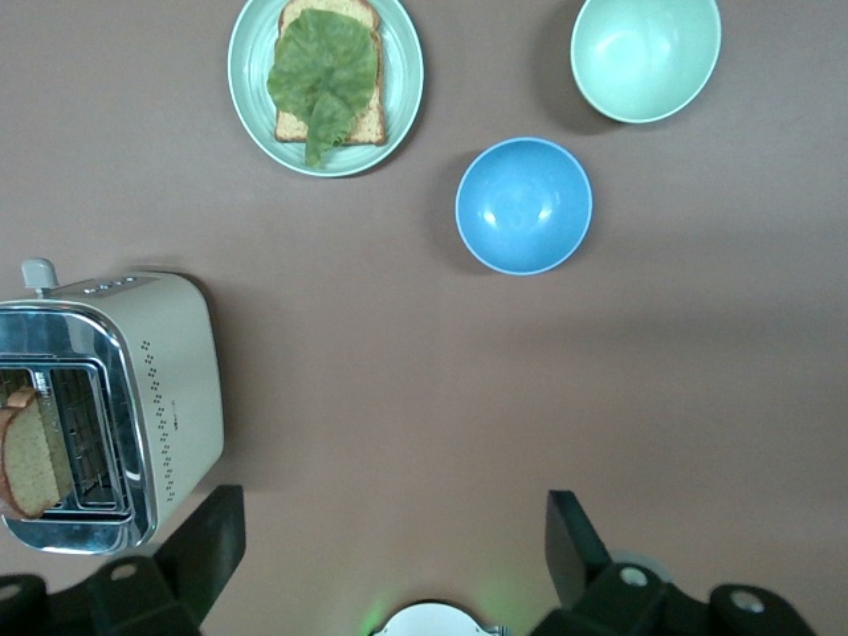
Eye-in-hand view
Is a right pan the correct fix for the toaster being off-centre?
no
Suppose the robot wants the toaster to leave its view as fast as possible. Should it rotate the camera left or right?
right
